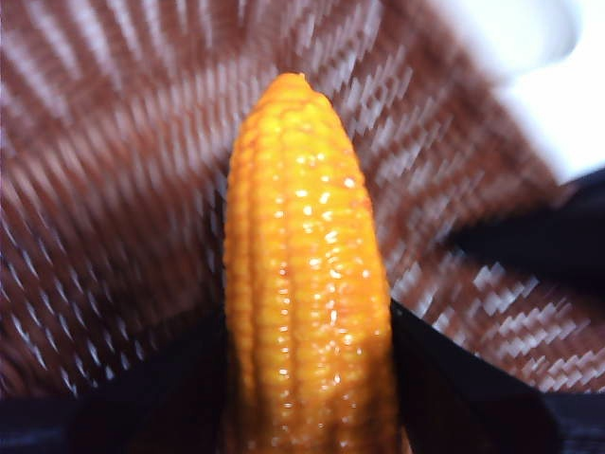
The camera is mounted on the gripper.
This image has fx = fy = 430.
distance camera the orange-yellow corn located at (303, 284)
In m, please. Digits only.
0.104
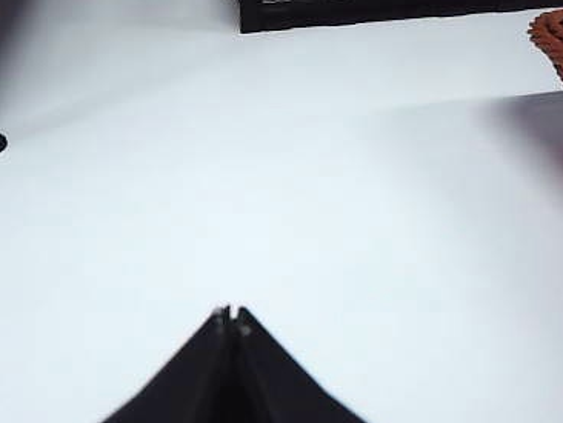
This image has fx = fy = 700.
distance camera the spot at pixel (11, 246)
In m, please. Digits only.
0.323
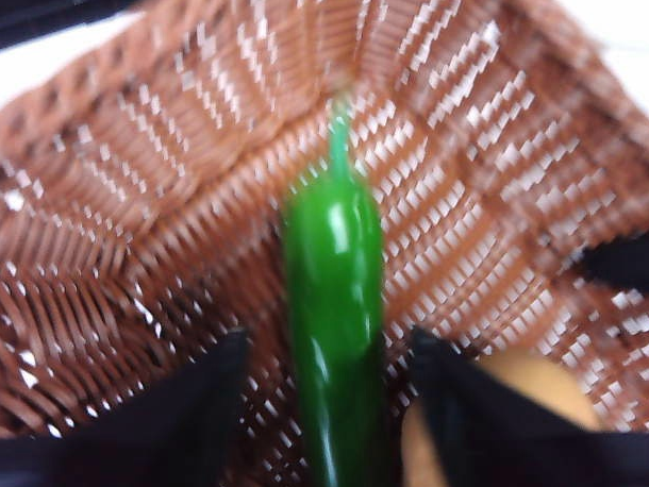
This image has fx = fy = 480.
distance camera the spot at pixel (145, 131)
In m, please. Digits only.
0.181
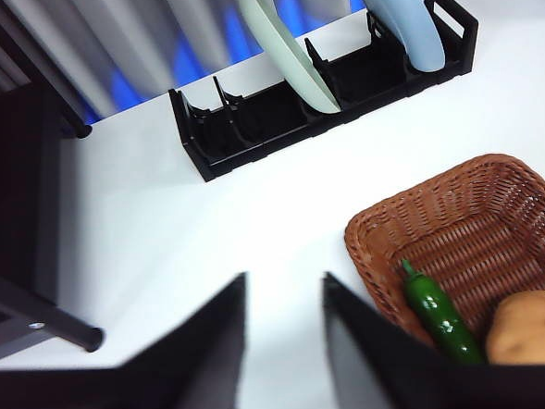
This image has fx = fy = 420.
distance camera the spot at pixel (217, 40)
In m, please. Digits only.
0.709
